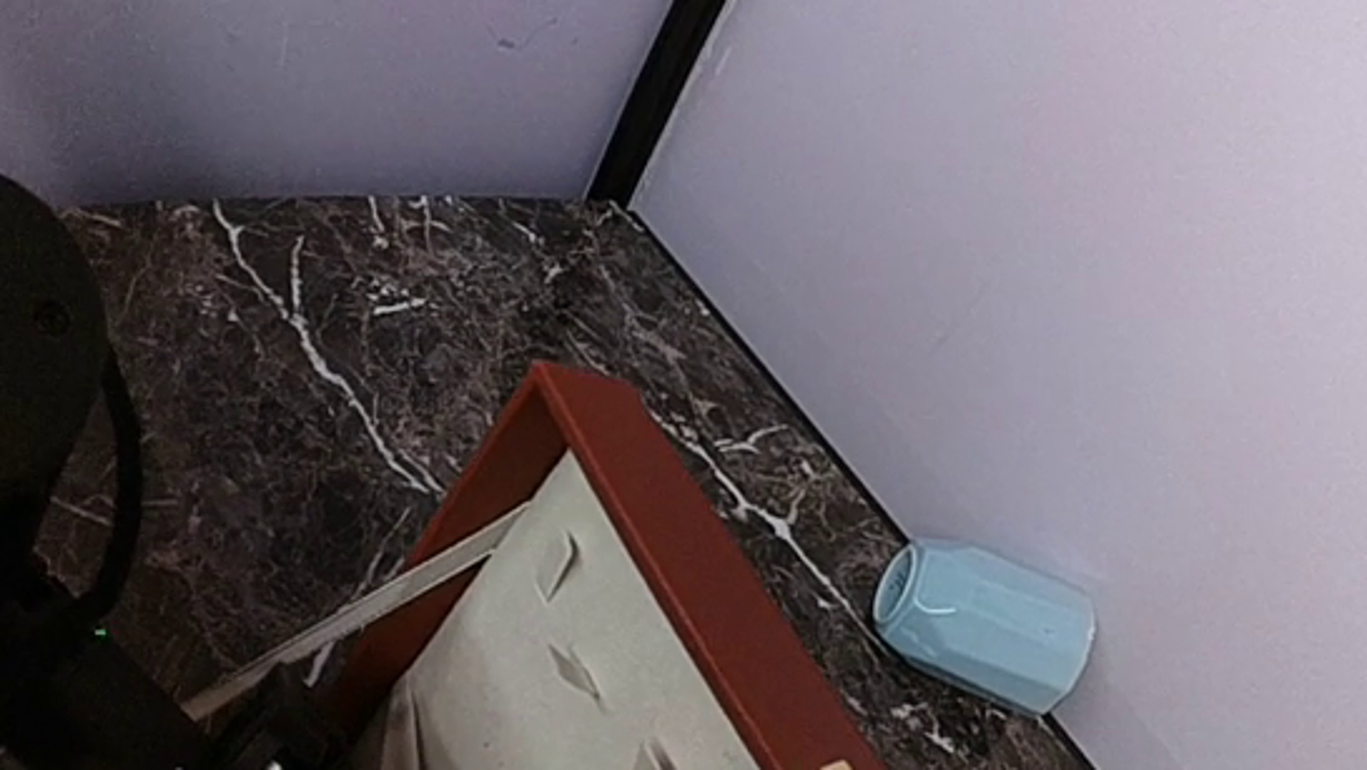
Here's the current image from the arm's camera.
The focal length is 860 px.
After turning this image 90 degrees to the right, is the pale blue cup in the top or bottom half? Bottom
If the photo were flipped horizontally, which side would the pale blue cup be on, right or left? Left
